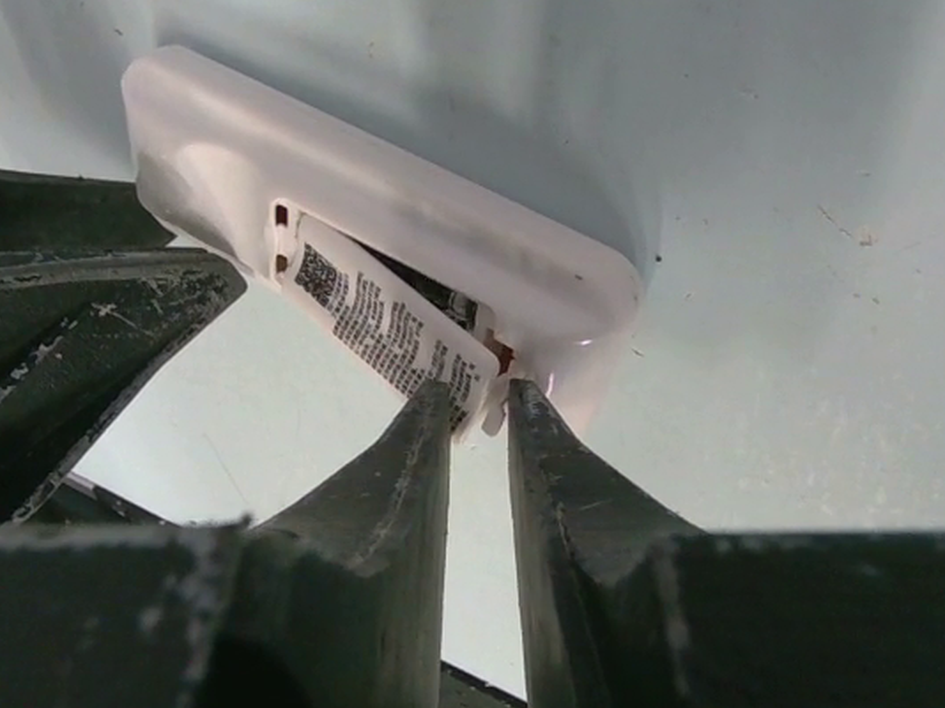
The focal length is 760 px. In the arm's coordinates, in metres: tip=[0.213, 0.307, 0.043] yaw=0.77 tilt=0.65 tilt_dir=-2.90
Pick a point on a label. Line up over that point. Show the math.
Label: pixel (400, 333)
Where the gripper would land: (479, 396)
Gap right in the picture ≈ -0.019 m
Gap up in the picture ≈ 0.008 m
Picture right, in the arm's axes = (cos(yaw), sin(yaw)) = (cos(0.77), sin(0.77)) = (0.718, 0.696)
Picture up, in the arm's axes = (-sin(yaw), cos(yaw)) = (-0.696, 0.718)
Move = gap right · picture right + gap up · picture up = -0.019 · (0.718, 0.696) + 0.008 · (-0.696, 0.718) = (-0.019, -0.007) m
Target = tip + move = (0.213, 0.307) + (-0.019, -0.007) = (0.194, 0.300) m
Length of the move = √((-0.019)² + (-0.007)²) = 0.02025 m
Already lined up (within 0.02 m)? 0.02025 ≥ 0.02, so no
